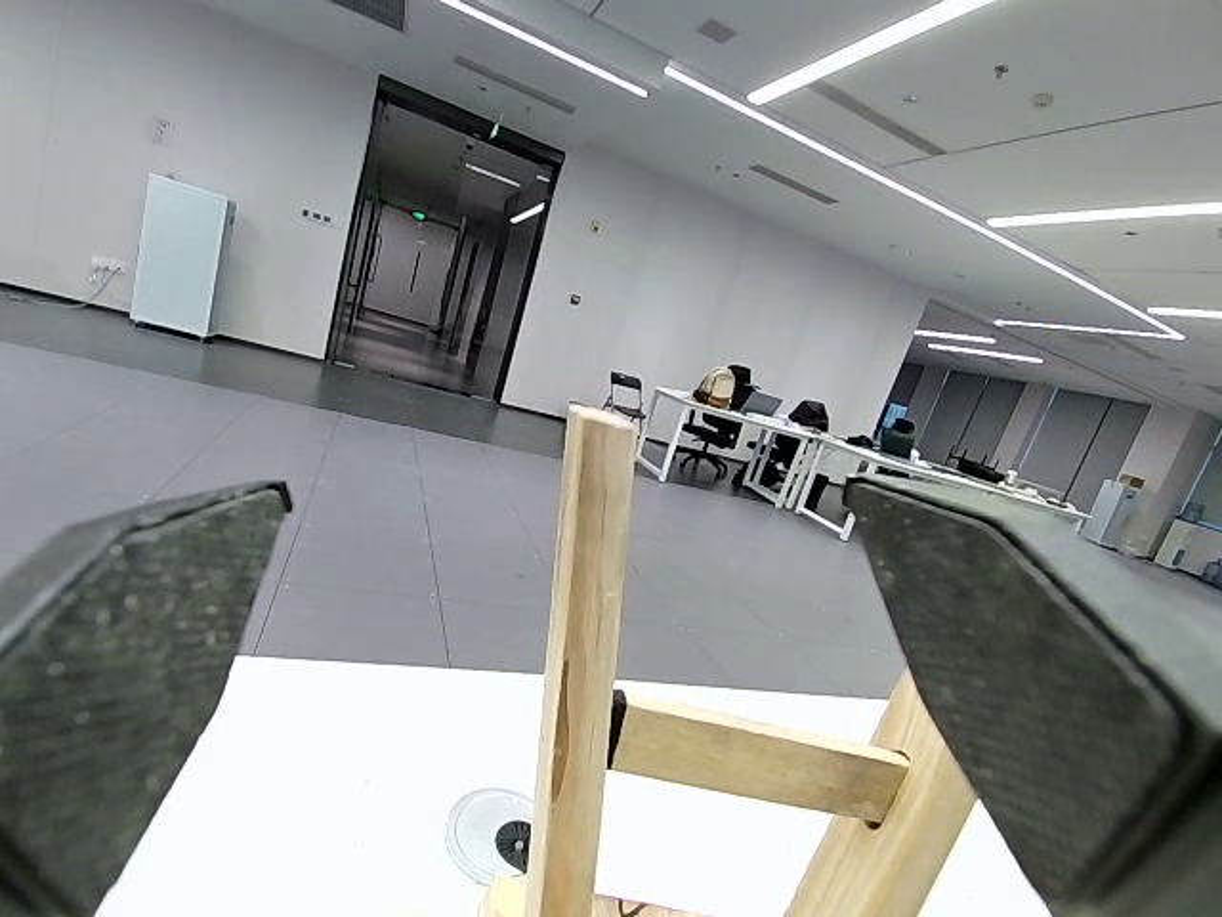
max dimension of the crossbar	11 cm
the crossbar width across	3 cm
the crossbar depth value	21 cm
